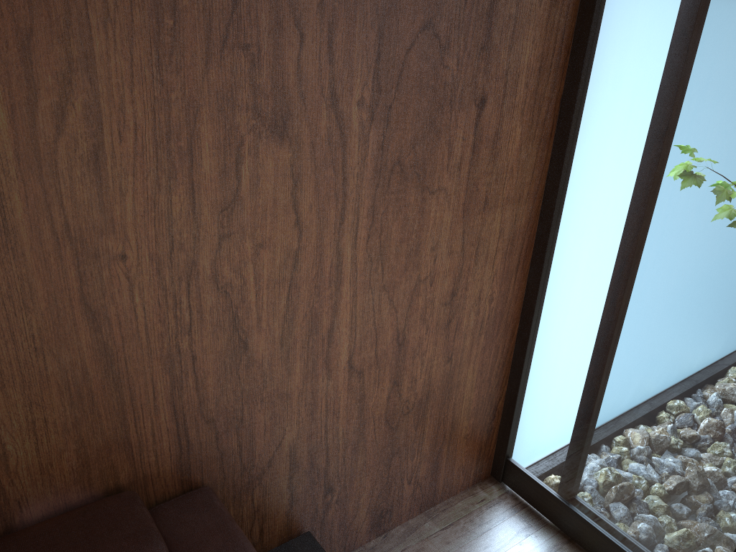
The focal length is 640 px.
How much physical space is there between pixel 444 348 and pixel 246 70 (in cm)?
93

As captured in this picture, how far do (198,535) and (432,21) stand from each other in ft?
3.68

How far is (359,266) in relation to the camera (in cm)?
141

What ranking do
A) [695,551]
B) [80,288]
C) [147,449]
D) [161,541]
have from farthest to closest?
[695,551], [147,449], [161,541], [80,288]

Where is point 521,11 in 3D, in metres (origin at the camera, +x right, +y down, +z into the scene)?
(0.32, -0.59, 1.41)

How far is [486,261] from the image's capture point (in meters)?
1.69

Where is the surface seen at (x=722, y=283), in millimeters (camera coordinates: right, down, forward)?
(756, 9, 1399)

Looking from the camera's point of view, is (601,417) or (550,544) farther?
(550,544)

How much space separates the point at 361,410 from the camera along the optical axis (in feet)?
5.28

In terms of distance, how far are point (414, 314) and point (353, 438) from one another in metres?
0.36

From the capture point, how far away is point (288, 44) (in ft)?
3.65

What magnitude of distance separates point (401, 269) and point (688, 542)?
3.28 feet

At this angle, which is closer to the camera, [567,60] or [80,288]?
[80,288]

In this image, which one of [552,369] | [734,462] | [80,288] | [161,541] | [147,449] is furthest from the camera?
[552,369]

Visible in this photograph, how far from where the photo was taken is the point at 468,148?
1479 millimetres

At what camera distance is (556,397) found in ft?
6.08

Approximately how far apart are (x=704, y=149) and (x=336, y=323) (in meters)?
0.88

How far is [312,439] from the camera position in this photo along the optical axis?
1539mm

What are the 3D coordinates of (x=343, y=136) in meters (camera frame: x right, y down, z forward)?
(-0.07, -0.28, 1.26)

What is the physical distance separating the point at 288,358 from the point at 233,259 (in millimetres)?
287

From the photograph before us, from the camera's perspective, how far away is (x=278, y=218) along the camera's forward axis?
1.24 metres

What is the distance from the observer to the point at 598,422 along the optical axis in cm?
175

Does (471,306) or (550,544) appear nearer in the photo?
(471,306)
